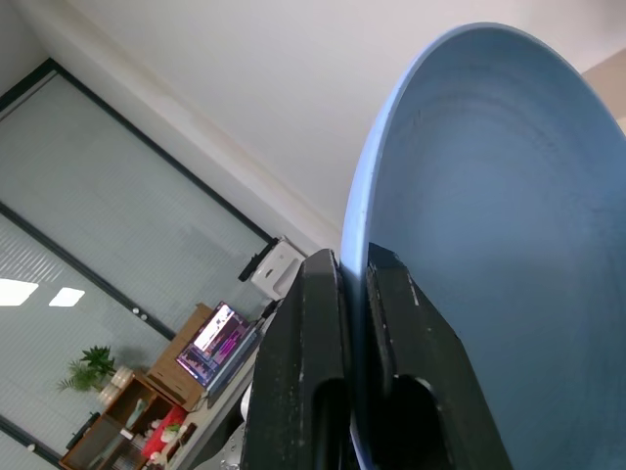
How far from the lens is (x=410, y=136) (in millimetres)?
126

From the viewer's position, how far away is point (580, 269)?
17.8 centimetres

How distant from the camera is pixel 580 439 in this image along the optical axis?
150 mm

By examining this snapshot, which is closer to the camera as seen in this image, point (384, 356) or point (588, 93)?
point (384, 356)

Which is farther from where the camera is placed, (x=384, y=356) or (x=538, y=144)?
(x=538, y=144)

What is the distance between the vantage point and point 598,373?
165 mm

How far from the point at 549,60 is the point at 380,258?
13.3 centimetres

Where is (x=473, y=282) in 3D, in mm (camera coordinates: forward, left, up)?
(139, -60, -17)

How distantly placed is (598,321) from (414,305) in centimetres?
15.7

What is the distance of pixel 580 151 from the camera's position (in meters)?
0.179

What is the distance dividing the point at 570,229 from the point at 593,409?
78mm

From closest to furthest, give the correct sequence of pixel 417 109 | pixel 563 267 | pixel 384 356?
pixel 384 356 → pixel 417 109 → pixel 563 267

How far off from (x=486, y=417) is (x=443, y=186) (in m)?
0.095

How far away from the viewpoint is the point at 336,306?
2.75 inches

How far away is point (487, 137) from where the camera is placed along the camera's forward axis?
155 mm

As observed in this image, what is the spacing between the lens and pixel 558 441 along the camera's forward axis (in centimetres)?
14.7

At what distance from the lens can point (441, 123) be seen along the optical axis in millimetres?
139

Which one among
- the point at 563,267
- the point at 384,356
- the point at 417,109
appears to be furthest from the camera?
the point at 563,267

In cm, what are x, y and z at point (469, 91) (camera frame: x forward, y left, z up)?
(14.3, -6.0, 5.3)

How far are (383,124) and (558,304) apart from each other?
0.437 feet

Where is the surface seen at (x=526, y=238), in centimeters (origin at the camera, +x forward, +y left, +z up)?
(16.4, -9.3, -0.2)

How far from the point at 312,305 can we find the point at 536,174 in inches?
5.80
